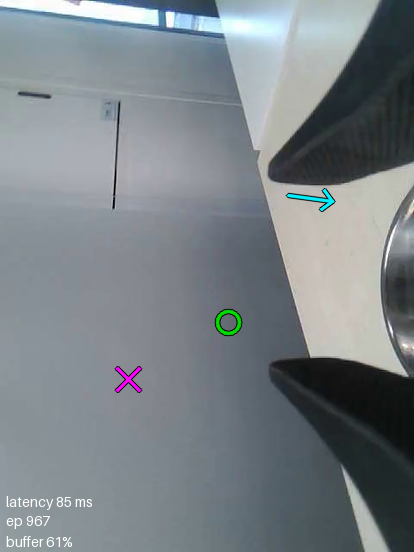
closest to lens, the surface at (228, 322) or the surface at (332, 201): the surface at (332, 201)
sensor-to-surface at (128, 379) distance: 0.960 m
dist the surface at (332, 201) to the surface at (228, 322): 0.488 m
